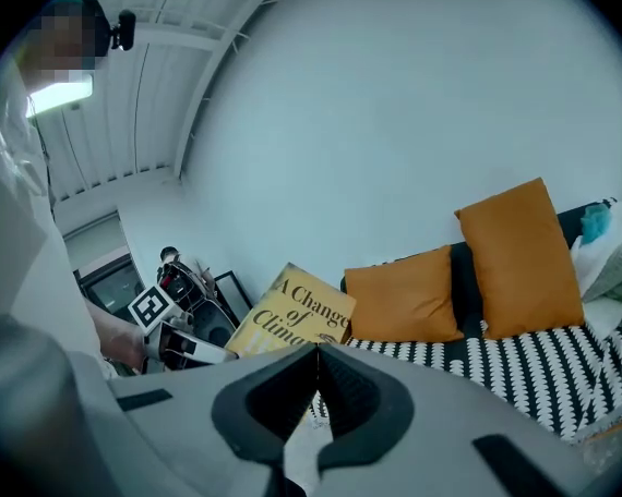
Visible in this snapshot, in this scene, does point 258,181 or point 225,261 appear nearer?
point 258,181

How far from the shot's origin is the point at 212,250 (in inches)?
75.44

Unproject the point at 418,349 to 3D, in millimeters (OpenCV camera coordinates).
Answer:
(391, 370, 472)

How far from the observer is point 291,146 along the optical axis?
887mm

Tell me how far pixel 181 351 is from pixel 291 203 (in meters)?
0.961

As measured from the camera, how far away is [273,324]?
0.811 feet

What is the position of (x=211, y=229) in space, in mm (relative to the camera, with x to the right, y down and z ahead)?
(-1183, -233, 1811)

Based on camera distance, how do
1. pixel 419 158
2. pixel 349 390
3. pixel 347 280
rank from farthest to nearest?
1. pixel 347 280
2. pixel 419 158
3. pixel 349 390

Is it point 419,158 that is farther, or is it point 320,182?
point 320,182

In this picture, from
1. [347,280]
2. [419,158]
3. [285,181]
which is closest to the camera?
[419,158]

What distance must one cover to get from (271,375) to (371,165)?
832 millimetres

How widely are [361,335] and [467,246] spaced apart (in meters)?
0.595

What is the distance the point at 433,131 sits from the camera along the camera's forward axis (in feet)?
1.589

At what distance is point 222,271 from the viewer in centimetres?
190.3

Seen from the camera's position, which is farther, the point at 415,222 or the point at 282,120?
the point at 282,120

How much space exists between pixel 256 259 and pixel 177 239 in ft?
3.723

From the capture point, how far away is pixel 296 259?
1207 mm

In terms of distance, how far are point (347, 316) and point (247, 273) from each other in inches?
63.56

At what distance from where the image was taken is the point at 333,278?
3.511ft

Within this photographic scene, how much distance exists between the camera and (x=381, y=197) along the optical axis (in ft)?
2.383

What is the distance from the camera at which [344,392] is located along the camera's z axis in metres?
0.071

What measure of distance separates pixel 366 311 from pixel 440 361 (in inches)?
14.26

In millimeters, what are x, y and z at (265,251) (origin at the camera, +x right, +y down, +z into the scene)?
(-382, 22, 1372)
